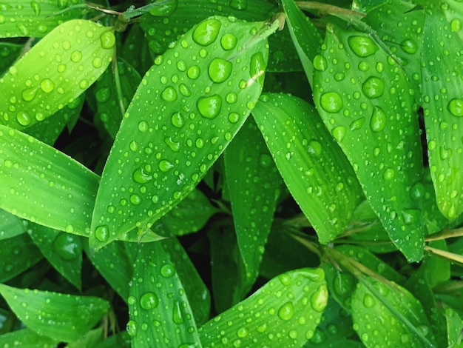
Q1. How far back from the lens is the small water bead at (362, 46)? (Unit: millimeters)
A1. Around 212 mm.

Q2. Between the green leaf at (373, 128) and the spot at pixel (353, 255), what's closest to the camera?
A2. The green leaf at (373, 128).

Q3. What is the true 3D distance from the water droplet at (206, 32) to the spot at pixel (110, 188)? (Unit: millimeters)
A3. Around 53 mm.

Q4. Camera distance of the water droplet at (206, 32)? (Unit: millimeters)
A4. Around 202 mm.

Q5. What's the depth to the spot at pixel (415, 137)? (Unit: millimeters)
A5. Around 217 mm.

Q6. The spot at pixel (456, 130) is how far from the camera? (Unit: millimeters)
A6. Around 217 mm.

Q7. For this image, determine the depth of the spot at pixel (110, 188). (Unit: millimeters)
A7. Around 198 mm.

